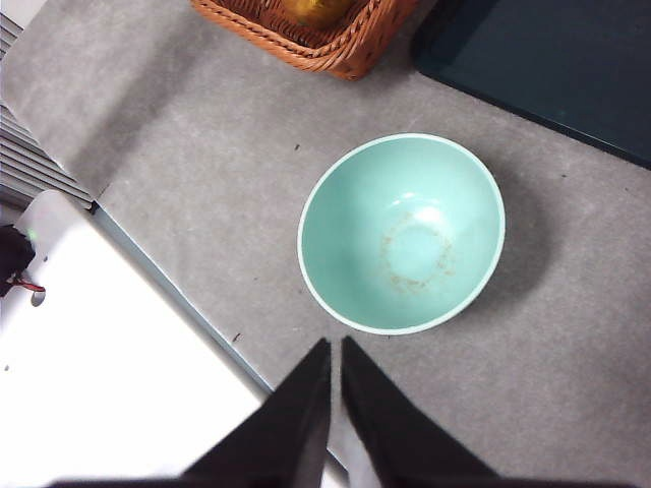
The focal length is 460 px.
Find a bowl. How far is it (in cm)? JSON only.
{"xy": [401, 228], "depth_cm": 31.6}
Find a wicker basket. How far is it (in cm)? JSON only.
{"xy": [344, 50], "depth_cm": 30.6}
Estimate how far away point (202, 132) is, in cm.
42.1
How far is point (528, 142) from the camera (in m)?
0.300
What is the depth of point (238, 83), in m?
0.422
